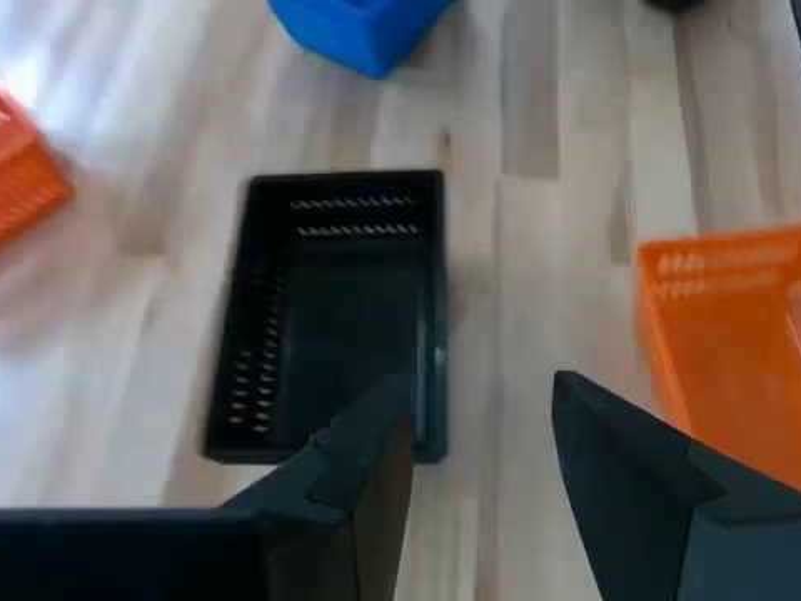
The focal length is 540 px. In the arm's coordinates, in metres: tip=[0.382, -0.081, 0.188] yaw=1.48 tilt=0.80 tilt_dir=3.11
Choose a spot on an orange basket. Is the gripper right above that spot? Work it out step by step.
Orange basket: pixel (788, 381)
Where the gripper would land: (485, 504)
Error right in the image ≈ 0.175 m
Error up in the image ≈ 0.065 m
Image right, in the arm's axes = (cos(yaw), sin(yaw)) = (cos(1.48), sin(1.48)) = (0.091, 0.996)
Image up, in the arm's axes = (-sin(yaw), cos(yaw)) = (-0.996, 0.091)
Move = error right * image right + error up * image up = 0.175 * (0.091, 0.996) + 0.065 * (-0.996, 0.091) = (-0.049, 0.180) m
Target = tip + move = (0.382, -0.081) + (-0.049, 0.180) = (0.333, 0.099) m
Length of the move = sqrt((-0.049)^2 + 0.180^2) = 0.187 m
Lined up (within 0.02 m)? 0.187 >= 0.02, so no
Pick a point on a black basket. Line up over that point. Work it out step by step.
Black basket: pixel (334, 308)
Where the gripper would land: (485, 504)
Error right in the image ≈ -0.090 m
Error up in the image ≈ 0.115 m
Image right, in the arm's axes = (cos(yaw), sin(yaw)) = (cos(1.48), sin(1.48)) = (0.091, 0.996)
Image up, in the arm's axes = (-sin(yaw), cos(yaw)) = (-0.996, 0.091)
Move = error right * image right + error up * image up = -0.090 * (0.091, 0.996) + 0.115 * (-0.996, 0.091) = (-0.123, -0.079) m
Target = tip + move = (0.382, -0.081) + (-0.123, -0.079) = (0.259, -0.160) m
Length of the move = sqrt((-0.123)^2 + (-0.079)^2) = 0.146 m
Lined up before moving (within 0.02 m)? 0.146 >= 0.02, so no
